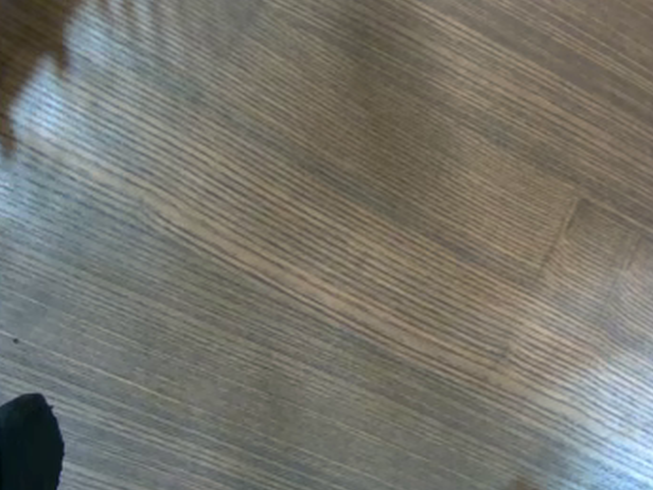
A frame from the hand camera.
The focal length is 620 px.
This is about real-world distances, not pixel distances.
* **pixel (x=432, y=299) to pixel (x=184, y=84) straight line:** 135 millimeters.
* **3D distance between pixel (x=326, y=441) and pixel (x=557, y=441):** 103 millimeters.
* **3D distance between pixel (x=544, y=483) and pixel (x=547, y=402):** 35 millimeters.
* **pixel (x=432, y=299) z-depth:** 261 millimeters.
* **estimated depth of pixel (x=211, y=150):** 247 millimeters.
